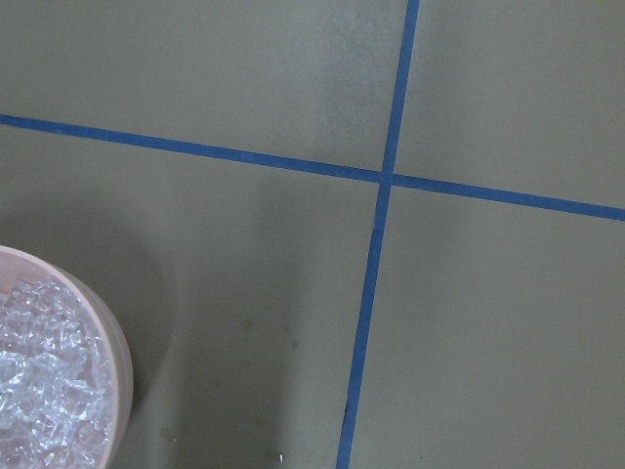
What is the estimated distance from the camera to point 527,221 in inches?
14.85

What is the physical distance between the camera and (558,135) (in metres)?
0.385

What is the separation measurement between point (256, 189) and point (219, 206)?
0.115 feet

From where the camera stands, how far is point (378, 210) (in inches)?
15.03

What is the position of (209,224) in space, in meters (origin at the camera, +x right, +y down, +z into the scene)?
(-0.089, -0.007, 0.384)

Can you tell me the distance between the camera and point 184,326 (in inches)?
14.73

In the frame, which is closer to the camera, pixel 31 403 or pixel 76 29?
pixel 31 403

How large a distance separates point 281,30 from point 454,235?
0.773 ft

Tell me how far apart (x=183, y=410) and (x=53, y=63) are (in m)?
0.325

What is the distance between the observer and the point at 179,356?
0.371m

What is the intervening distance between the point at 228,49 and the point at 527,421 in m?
0.401

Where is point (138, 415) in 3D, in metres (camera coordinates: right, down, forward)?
(-0.143, 0.149, 0.367)

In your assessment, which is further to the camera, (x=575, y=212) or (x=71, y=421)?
(x=575, y=212)

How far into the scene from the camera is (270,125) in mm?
393

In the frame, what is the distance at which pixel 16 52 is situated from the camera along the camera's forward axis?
40.8cm

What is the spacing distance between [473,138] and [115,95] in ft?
1.033

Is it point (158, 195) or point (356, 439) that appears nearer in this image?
point (356, 439)

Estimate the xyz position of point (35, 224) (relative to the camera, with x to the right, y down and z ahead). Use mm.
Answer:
(-239, -8, 388)

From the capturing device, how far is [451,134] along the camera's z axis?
0.387 m

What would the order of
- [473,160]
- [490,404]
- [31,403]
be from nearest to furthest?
[31,403] < [490,404] < [473,160]

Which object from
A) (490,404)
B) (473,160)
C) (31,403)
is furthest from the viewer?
(473,160)

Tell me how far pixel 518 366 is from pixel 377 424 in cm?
12.2

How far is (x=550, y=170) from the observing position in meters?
0.381
